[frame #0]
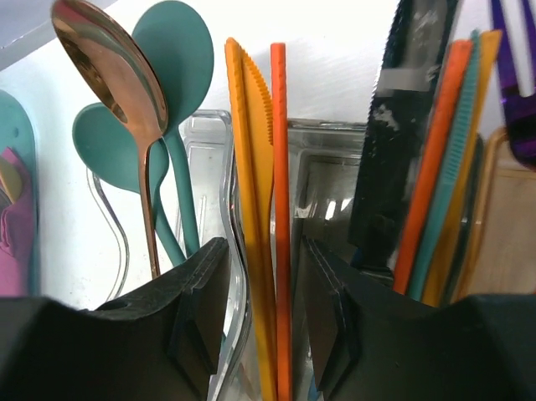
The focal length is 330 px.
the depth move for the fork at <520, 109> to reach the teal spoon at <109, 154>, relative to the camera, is farther
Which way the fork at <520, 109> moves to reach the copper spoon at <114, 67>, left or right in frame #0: left.
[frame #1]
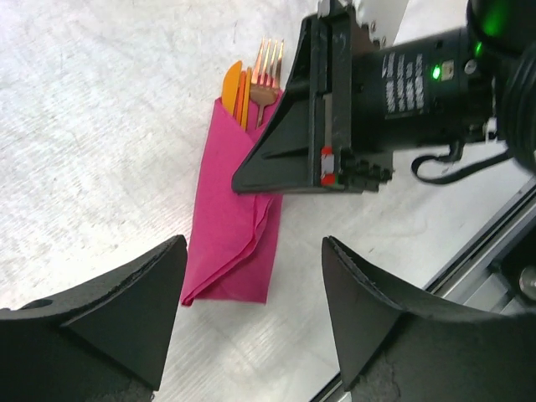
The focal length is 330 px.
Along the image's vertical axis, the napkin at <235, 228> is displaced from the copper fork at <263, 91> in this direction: down.
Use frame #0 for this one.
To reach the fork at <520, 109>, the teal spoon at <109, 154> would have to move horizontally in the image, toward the right.
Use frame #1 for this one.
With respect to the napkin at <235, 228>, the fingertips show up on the right side of the frame.
